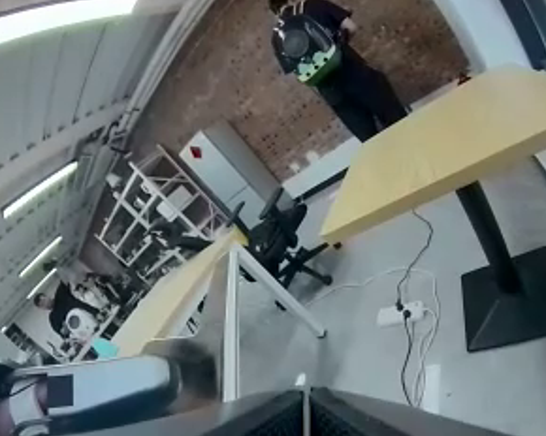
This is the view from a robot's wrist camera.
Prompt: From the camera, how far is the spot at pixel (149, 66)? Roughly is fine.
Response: The depth is 315 cm.

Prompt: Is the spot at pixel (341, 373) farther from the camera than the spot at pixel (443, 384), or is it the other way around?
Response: I'd go with the spot at pixel (341, 373).

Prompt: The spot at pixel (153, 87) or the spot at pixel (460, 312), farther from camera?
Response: The spot at pixel (153, 87), by depth.

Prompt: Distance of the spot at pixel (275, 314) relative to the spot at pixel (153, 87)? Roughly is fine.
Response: Looks like 342 cm.

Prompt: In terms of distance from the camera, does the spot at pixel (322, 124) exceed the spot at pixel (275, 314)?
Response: Yes

